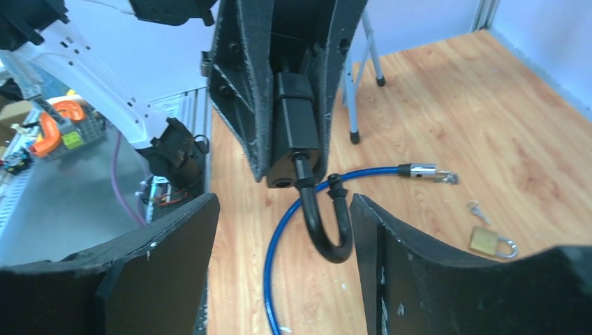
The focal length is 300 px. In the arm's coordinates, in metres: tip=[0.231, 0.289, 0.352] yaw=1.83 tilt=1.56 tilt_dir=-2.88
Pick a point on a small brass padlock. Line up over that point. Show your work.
Small brass padlock: pixel (486, 239)
Where the gripper would land: (328, 332)
Error right in the image ≈ 0.237 m
Error up in the image ≈ 0.111 m
Image right, in the arm's axes = (cos(yaw), sin(yaw)) = (cos(1.83), sin(1.83)) = (-0.256, 0.967)
Image up, in the arm's axes = (-sin(yaw), cos(yaw)) = (-0.967, -0.256)
Move = error right * image right + error up * image up = 0.237 * (-0.256, 0.967) + 0.111 * (-0.967, -0.256) = (-0.168, 0.201) m
Goal = tip + move = (0.231, 0.289) + (-0.168, 0.201) = (0.063, 0.490) m
Distance to move = sqrt((-0.168)^2 + 0.201^2) = 0.262 m
Lined up already (within 0.02 m)? 0.262 >= 0.02, so no
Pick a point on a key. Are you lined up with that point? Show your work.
Key: pixel (473, 204)
Where the gripper would land: (328, 332)
Error right in the image ≈ 0.245 m
Error up in the image ≈ 0.175 m
Image right, in the arm's axes = (cos(yaw), sin(yaw)) = (cos(1.83), sin(1.83)) = (-0.256, 0.967)
Image up, in the arm's axes = (-sin(yaw), cos(yaw)) = (-0.967, -0.256)
Move = error right * image right + error up * image up = 0.245 * (-0.256, 0.967) + 0.175 * (-0.967, -0.256) = (-0.232, 0.192) m
Goal = tip + move = (0.231, 0.289) + (-0.232, 0.192) = (-0.001, 0.481) m
Distance to move = sqrt((-0.232)^2 + 0.192^2) = 0.301 m
Lined up (within 0.02 m)? 0.301 >= 0.02, so no
